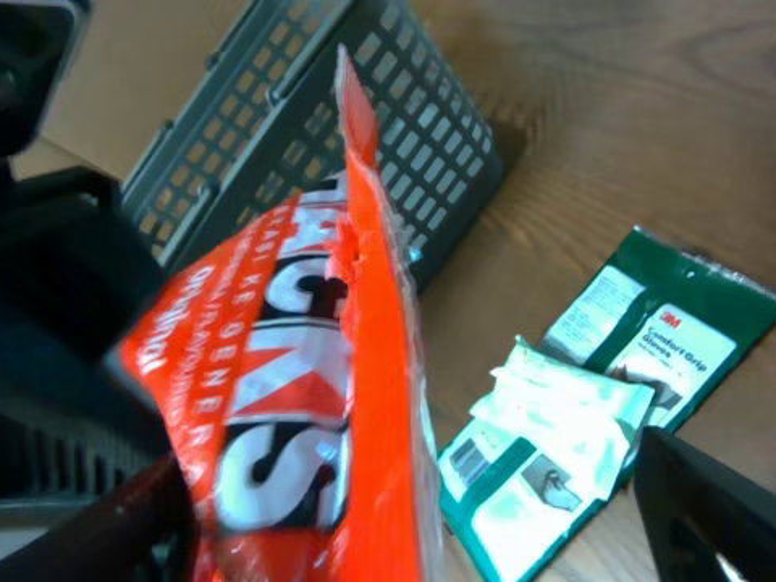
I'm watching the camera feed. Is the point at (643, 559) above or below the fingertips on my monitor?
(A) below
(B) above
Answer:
A
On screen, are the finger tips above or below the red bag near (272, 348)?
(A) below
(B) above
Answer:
A
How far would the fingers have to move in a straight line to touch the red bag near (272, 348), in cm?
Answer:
3 centimeters.
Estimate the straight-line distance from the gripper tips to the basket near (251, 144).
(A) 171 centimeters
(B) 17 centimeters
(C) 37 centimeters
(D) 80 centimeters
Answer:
C
